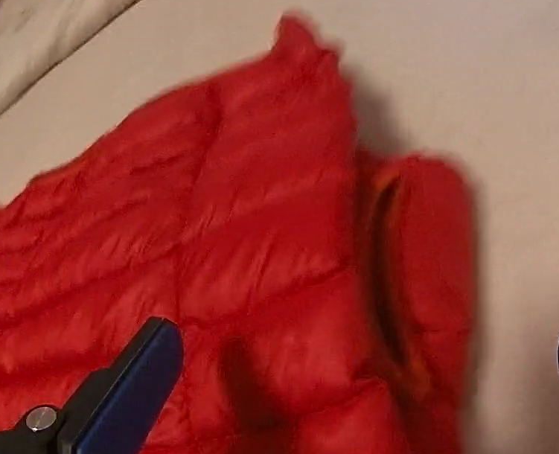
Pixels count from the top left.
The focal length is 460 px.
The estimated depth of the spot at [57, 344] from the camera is 0.17 m.
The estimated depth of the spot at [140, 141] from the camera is 0.23 m.
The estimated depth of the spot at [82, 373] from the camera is 0.16 m.
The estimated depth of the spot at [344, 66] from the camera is 0.28 m.
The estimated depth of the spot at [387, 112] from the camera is 0.23 m.
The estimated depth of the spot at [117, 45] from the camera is 0.58 m.
